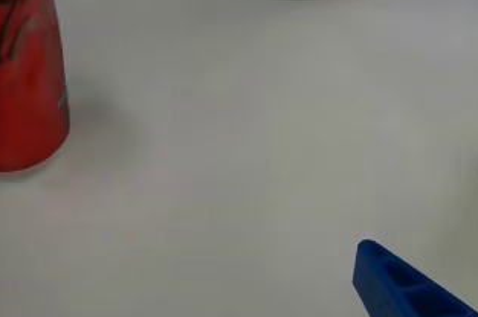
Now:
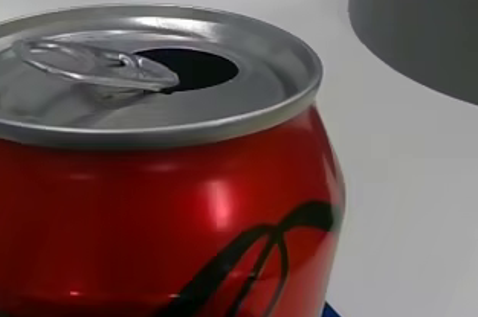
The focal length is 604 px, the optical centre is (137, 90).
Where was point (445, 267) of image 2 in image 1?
[180, 59]
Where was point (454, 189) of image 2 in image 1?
[205, 28]
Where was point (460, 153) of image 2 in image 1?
[218, 12]
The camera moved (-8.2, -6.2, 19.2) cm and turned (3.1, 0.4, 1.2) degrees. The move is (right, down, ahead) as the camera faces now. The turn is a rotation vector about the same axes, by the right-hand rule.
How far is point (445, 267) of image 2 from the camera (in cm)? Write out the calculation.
Same point in image 1: (180, 59)
Lens distortion: small
Corrected for the turn = (180, 59) rotated by (-3.1, -0.4, -1.2) degrees = (175, 91)
Shift in x = 175 − 445 = -270 px
Pixels from centre = 175 − 137 = 38 px
Depth = (focal length × move right − pixels from centre × move ahead) / shift = (604 × (-8.2) − 38 × 19.2) / (-270) = (-4952.8 − 729.6) / (-270) = -5682.4 / (-270) = 21.0 cm
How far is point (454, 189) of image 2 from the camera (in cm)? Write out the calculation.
Same point in image 1: (205, 28)
Lens distortion: small
Corrected for the turn = (205, 28) rotated by (-3.1, -0.4, -1.2) degrees = (199, 60)
Shift in x = 199 − 454 = -255 px
Pixels from centre = 199 − 137 = 62 px
Depth = (focal length × move right − pixels from centre × move ahead) / shift = (604 × (-8.2) − 62 × 19.2) / (-255) = (-4952.8 − 1190.4) / (-255) = -6143.2 / (-255) = 24.1 cm
